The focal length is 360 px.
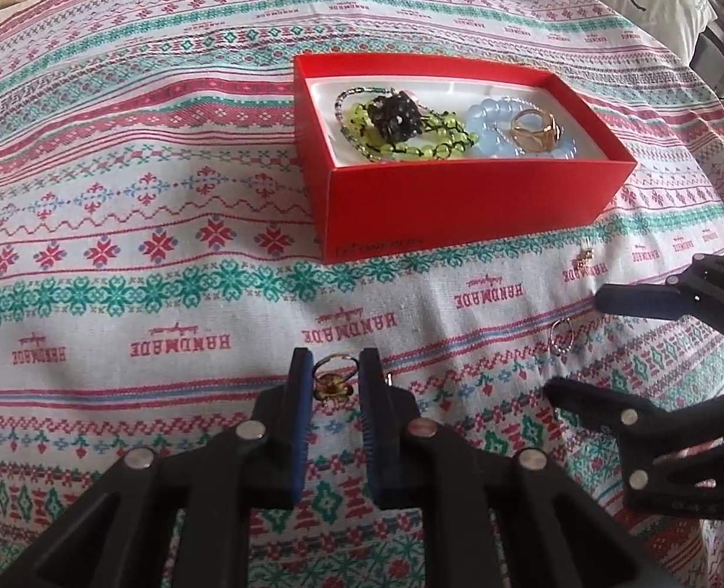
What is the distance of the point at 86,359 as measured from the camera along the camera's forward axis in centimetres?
11.3

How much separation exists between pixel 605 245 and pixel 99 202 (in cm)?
29.0

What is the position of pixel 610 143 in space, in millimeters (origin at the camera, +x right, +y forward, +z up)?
(152, 169, 86)

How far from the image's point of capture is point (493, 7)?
0.33 meters

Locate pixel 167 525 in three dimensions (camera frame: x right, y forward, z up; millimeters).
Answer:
(-41, 60, -53)

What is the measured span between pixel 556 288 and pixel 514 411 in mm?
71

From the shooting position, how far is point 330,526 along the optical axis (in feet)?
0.35

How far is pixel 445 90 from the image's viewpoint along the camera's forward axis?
18.0cm

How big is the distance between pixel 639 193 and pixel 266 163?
0.938ft

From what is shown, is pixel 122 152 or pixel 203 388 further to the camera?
pixel 122 152

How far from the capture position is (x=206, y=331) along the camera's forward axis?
0.436 feet

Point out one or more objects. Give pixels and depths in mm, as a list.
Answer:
- amber stone (332, 383): 134 mm
- patterned cloth (113, 262): 134 mm

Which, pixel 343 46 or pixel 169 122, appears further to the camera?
pixel 343 46

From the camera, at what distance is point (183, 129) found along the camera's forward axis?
0.593 feet

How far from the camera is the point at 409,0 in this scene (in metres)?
0.30

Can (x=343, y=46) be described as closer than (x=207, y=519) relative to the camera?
No

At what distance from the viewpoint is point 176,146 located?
0.17 m

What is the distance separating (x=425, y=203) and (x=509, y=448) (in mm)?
107
